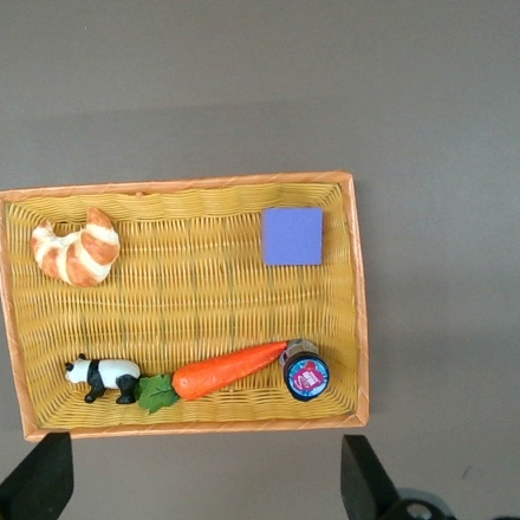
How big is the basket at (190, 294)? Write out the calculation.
Physical size: about 39.5 cm
Edge pixels: (5, 318), (364, 297)
Apparent size = sqrt((364 - 5)^2 + (318 - 297)^2) = 360 px
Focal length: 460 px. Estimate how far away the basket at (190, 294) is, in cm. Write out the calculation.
Depth = focal length * physical size / apparent size = 460 * 39.5 / 360 = 50.5 cm
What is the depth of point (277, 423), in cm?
51.1
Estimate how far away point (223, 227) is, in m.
0.552
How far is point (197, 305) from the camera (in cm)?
56.1
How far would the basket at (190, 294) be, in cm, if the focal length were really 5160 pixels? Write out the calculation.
Depth = focal length * physical size / apparent size = 5160 * 39.5 / 360 = 566.2 cm
